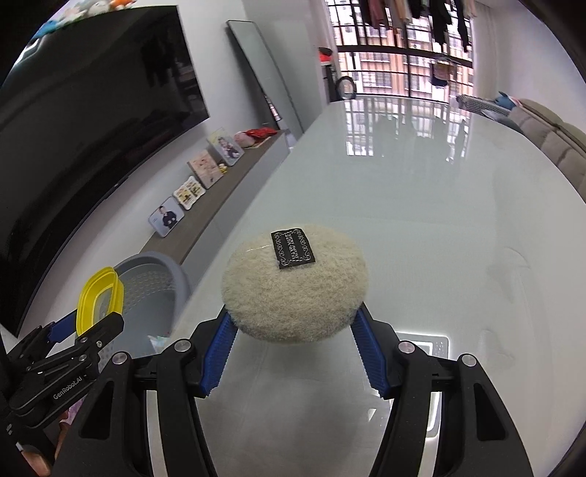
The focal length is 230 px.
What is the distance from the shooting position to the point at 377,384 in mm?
67

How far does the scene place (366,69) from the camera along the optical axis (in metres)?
2.580

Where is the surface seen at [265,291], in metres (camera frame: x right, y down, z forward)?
(-0.012, 0.017, 0.094)

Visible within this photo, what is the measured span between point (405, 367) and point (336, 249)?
61 mm

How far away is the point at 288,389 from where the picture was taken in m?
0.145

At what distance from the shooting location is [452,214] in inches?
9.13

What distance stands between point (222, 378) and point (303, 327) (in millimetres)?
116

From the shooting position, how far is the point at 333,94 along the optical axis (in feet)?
7.776

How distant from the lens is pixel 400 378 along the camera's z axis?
6.2 centimetres

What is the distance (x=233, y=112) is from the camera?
54.89 inches

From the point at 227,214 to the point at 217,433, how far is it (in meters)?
1.015

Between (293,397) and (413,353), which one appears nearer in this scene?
(413,353)

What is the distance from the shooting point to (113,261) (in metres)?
0.742

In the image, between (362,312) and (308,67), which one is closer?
(362,312)

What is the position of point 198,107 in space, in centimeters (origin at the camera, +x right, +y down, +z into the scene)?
(-52.2, -77.8, 97.4)

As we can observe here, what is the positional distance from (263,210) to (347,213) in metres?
0.111

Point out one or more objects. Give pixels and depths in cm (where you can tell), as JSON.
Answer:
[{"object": "black label", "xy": [294, 249], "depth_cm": 10.2}, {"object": "glossy glass desk", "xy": [421, 206]}]

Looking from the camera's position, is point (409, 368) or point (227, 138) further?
point (227, 138)
